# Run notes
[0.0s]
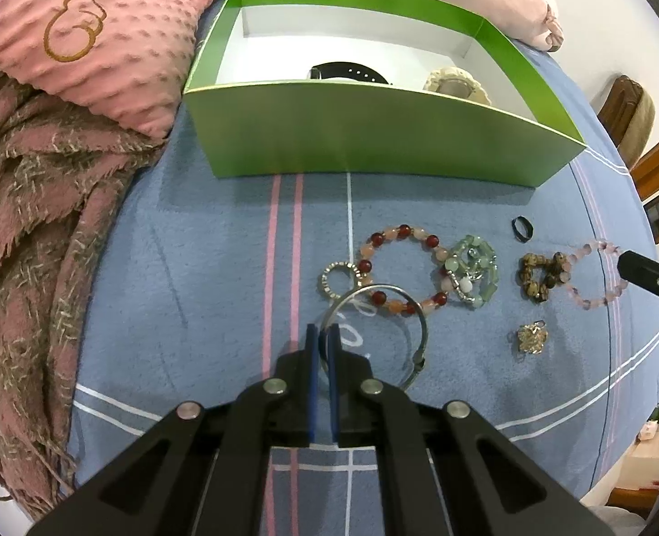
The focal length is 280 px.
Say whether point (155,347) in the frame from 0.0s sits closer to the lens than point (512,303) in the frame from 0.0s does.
yes
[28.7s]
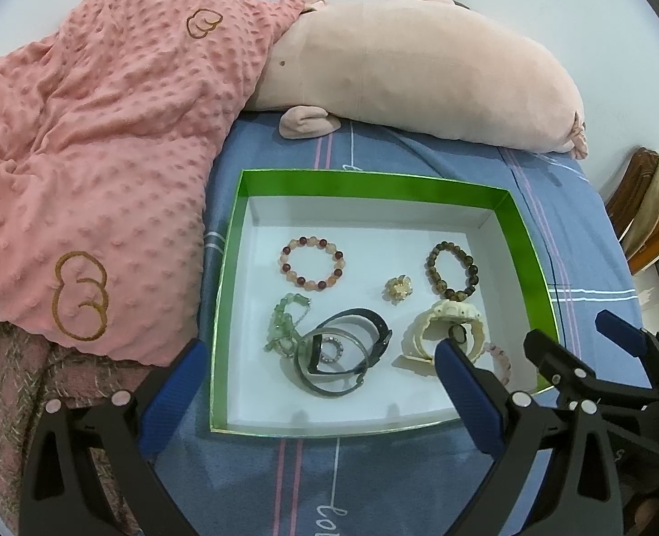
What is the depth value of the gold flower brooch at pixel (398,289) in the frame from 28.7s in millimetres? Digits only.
252
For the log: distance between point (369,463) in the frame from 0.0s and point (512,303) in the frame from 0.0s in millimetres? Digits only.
141
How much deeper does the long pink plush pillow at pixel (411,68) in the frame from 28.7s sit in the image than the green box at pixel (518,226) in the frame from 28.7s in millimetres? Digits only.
53
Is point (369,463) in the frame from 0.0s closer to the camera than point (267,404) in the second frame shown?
yes
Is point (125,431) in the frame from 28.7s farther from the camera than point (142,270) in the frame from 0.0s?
no
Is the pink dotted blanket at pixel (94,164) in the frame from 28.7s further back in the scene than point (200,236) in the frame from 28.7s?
no
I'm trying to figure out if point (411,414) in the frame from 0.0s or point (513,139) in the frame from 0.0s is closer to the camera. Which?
point (411,414) in the frame from 0.0s
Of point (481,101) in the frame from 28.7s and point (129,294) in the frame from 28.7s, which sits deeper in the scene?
point (481,101) in the frame from 28.7s
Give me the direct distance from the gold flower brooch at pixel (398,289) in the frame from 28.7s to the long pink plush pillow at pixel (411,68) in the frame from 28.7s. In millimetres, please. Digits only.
290
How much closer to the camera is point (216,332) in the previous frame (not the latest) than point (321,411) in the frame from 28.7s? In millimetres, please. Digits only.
73
